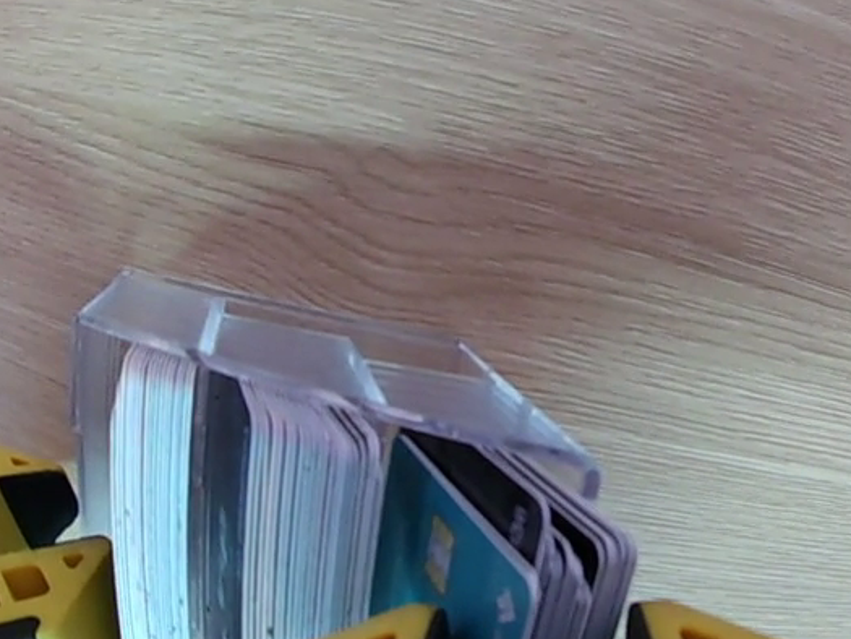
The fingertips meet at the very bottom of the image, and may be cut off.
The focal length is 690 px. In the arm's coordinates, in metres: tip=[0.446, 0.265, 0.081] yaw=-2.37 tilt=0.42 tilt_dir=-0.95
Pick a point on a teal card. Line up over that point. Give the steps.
Teal card: at (453, 579)
Going straight down, the gripper lands at: (545, 632)
Gap right in the picture ~ -0.013 m
Gap up in the picture ~ 0.008 m
Picture right, in the arm's axes = (cos(yaw), sin(yaw)) = (cos(-2.37), sin(-2.37)) = (-0.717, -0.697)
Picture up, in the arm's axes = (-sin(yaw), cos(yaw)) = (0.697, -0.717)
Move = gap right * picture right + gap up * picture up = -0.013 * (-0.717, -0.697) + 0.008 * (0.697, -0.717) = (0.015, 0.003) m
New position = tip + move = (0.446, 0.265) + (0.015, 0.003) = (0.461, 0.268) m
Distance to move = sqrt(0.015**2 + 0.003**2) = 0.015 m
Already lined up (within 0.02 m)? 0.015 < 0.02, so yes
